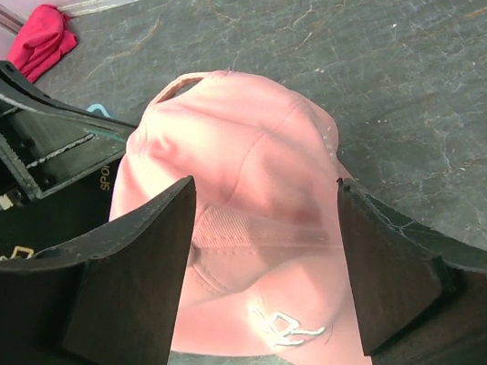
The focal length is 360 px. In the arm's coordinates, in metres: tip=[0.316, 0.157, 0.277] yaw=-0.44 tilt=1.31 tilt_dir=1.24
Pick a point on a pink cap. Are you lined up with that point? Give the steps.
Pink cap: pixel (266, 290)
Spot straight below the gripper: (295, 210)
Error right in the image ≈ -0.031 m
Error up in the image ≈ -0.038 m
Image right, in the arm's axes = (cos(yaw), sin(yaw)) = (cos(-0.44), sin(-0.44)) = (0.905, -0.426)
Image up, in the arm's axes = (-sin(yaw), cos(yaw)) = (0.426, 0.905)
Move = error right · image right + error up · image up = -0.031 · (0.905, -0.426) + (-0.038) · (0.426, 0.905) = (-0.044, -0.021) m
Target = tip + move = (0.316, 0.157) + (-0.044, -0.021) = (0.272, 0.136) m
Length of the move = √((-0.044)² + (-0.021)²) = 0.049 m
Lined up (within 0.02 m)? 0.049 ≥ 0.02, so no
